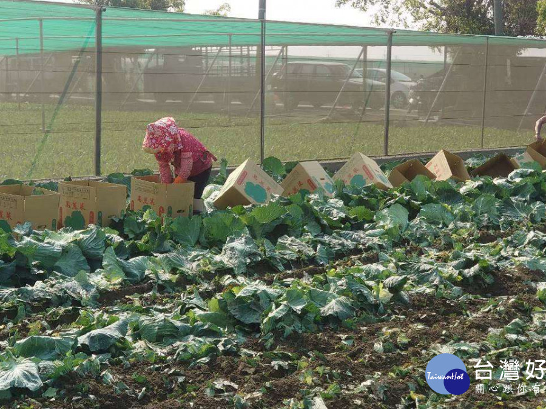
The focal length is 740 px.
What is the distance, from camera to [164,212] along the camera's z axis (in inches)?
249

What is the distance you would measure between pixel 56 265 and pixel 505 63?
39.3ft

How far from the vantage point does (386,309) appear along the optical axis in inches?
182

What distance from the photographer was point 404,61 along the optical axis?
12696mm

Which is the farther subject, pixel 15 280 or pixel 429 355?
pixel 15 280

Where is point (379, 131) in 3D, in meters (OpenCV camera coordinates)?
(1.78, -1.22, 12.57)

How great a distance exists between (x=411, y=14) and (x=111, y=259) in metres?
26.7

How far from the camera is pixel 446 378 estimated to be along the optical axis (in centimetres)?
365

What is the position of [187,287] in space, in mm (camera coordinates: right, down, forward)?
(-568, 550, 4912)

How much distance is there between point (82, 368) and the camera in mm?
3431

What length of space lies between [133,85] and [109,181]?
7.13 feet

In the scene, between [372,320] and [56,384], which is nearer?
[56,384]

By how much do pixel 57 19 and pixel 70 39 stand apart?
29cm

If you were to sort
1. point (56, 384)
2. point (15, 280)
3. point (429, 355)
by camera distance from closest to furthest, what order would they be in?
point (56, 384)
point (429, 355)
point (15, 280)

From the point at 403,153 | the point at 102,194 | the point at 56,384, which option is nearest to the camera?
the point at 56,384

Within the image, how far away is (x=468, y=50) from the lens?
46.0ft

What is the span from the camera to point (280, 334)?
4079mm

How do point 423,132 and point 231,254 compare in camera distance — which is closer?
point 231,254

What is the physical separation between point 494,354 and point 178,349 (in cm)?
166

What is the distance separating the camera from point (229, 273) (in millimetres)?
5258

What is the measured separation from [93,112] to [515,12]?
23.8m

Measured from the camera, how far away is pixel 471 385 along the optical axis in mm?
3629

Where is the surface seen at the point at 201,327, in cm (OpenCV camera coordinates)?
(-38, 66, 397)
